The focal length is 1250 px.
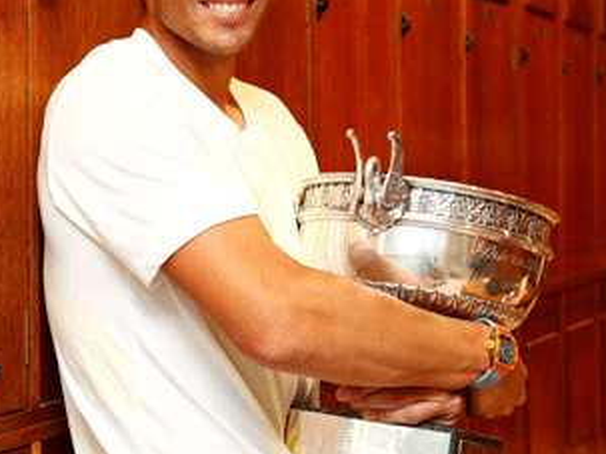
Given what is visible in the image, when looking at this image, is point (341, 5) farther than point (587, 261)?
No

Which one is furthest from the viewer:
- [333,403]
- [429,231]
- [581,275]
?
[581,275]

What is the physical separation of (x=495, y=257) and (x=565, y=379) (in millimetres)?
2210

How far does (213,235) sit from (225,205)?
34mm

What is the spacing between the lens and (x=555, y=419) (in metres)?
3.43

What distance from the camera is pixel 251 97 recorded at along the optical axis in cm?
173

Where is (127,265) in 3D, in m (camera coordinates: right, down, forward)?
(-0.19, 0.04, 1.34)

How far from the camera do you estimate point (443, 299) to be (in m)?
1.42

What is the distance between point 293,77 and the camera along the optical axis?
7.03 ft

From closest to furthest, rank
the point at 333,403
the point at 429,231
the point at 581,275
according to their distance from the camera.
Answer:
the point at 429,231 < the point at 333,403 < the point at 581,275

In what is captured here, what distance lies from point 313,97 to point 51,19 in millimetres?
708

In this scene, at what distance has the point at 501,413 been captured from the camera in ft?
5.12

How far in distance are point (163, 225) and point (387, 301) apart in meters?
0.26

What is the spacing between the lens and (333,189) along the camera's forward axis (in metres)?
1.44

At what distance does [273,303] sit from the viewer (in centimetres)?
129

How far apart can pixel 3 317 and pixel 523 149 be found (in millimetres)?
1976

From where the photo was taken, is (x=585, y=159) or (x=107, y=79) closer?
(x=107, y=79)

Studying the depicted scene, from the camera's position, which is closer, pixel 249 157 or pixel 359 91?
pixel 249 157

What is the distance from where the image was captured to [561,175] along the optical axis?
3532mm

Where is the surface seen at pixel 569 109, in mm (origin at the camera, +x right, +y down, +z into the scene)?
(762, -339, 3623)

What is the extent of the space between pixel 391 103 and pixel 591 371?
1568 mm

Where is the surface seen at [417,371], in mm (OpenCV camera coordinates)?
(127, 161, 1412)

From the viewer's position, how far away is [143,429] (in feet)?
4.72
